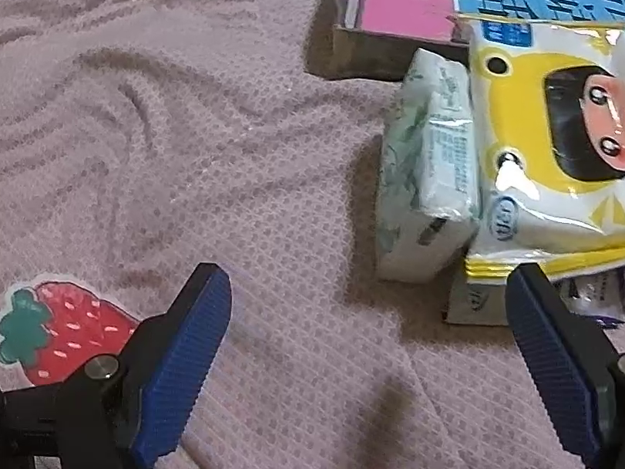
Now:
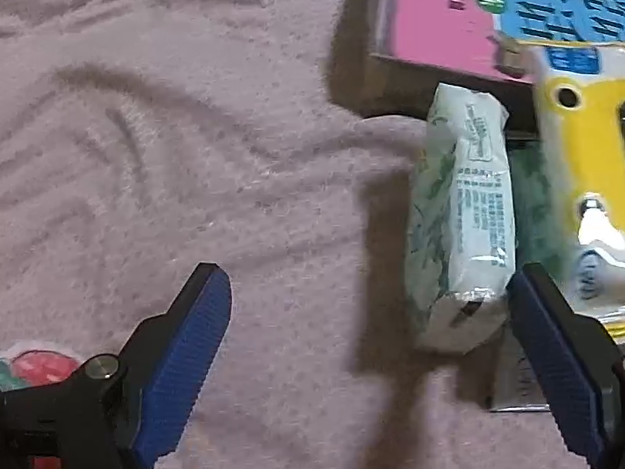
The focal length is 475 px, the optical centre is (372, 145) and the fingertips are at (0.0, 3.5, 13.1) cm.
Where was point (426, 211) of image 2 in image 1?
[399, 150]
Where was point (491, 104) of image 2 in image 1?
[458, 67]
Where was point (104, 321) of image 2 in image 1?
[116, 255]
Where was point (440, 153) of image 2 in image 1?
[416, 105]
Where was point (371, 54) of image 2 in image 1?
[337, 27]
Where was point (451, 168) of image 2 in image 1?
[425, 115]
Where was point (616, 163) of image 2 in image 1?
[537, 124]
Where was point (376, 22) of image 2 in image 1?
[346, 7]
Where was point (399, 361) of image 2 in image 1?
[370, 278]
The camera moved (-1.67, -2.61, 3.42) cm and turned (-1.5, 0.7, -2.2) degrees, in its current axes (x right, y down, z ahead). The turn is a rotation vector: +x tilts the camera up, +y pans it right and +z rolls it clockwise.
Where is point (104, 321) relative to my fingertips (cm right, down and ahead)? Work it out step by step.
In image 1: (116, 255)
Lens distortion: too large to triangulate
Depth by eye ≈ 14.2 cm
Right of the camera ≈ -9.6 cm
Down from the camera ≈ 6.3 cm
Offset = (right, down, depth) − fingertips = (-9.6, 6.3, 14.2) − (0.0, 3.5, 13.1) = (-9.6, 2.8, 1.1) cm
Between the fingers? no
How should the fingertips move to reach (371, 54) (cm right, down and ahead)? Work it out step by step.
In image 1: (337, 27)
Lens distortion: small
With the camera's turn undone = (337, 27) rotated by (1.5, -0.7, 2.2) degrees = (336, 12)
Shift in y = 12 − 54 = -42 px
Pixels from centre = 12 − 145 = -133 px
Depth = (focal length × move down − pixels from centre × move ahead) / shift = (475 × (-2.61) − (-133) × 3.42) / (-42) = (-1239.75 − (-454.86)) / (-42) = -784.89 / (-42) = 18.7 cm
Right of the camera = (x − centre x) × depth / focal length = (371 − 372) × 18.7 / 475 = 0.0 cm
Down from the camera = (y − centre y) × depth / focal length = (54 − 145) × 18.7 / 475 = -3.6 cm
Offset = (right, down, depth) − fingertips = (0.0, -3.6, 18.7) − (0.0, 3.5, 13.1) = (0.0, -7.1, 5.6) cm
Between the fingers? no
